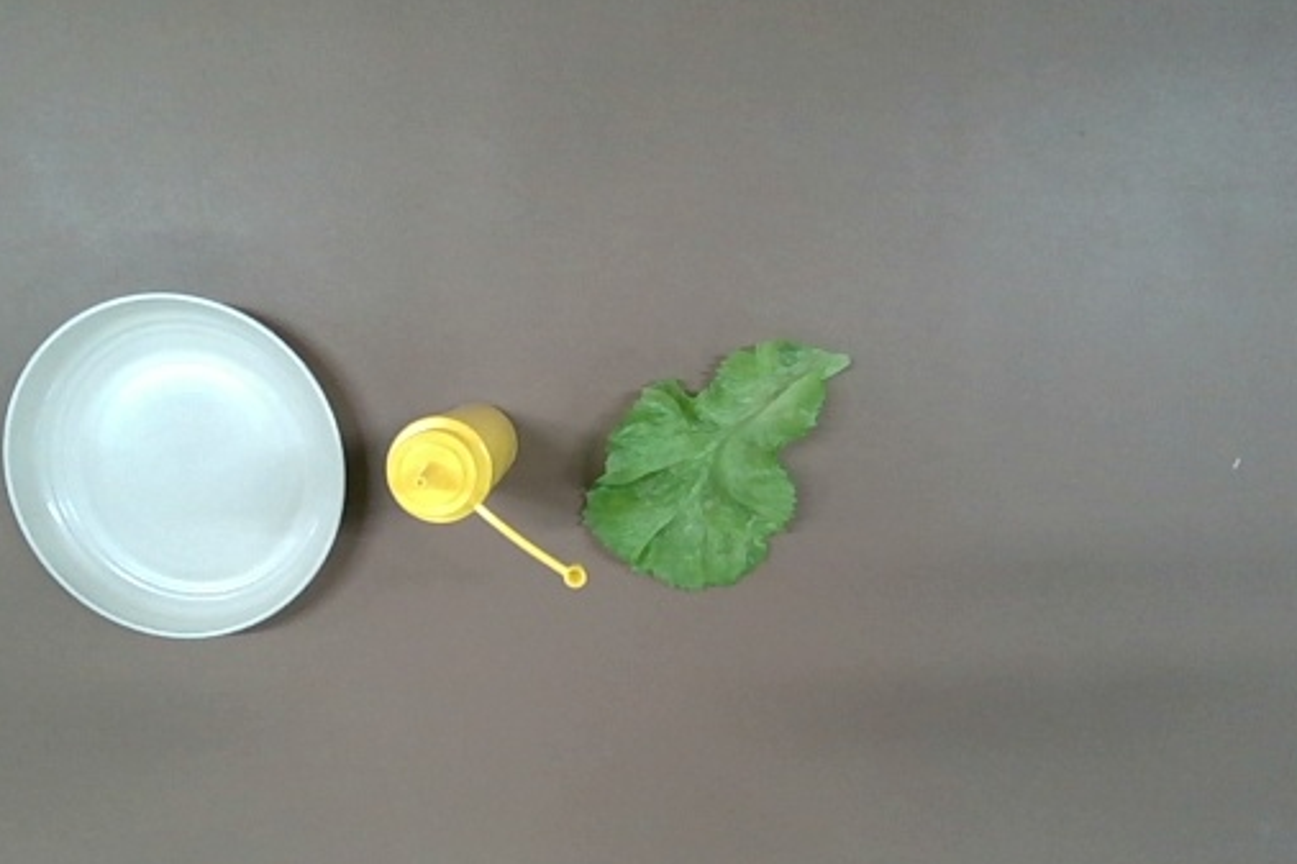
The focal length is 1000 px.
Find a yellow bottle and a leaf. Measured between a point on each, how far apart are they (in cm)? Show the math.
Yellow bottle: at (449, 460), depth ~ 43.8 cm
Leaf: at (693, 493), depth ~ 58.0 cm
Gap in the image plane ~ 12.4 cm
Depth gap = 58.0 - 43.8 = 14.2 cm
Distance = sqrt(gap in the image plane**2 + depth gap**2) = sqrt(12.4**2 + 14.2**2) = 18.9 cm
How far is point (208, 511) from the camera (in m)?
0.591
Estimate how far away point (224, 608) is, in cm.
59.5
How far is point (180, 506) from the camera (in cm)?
59.1
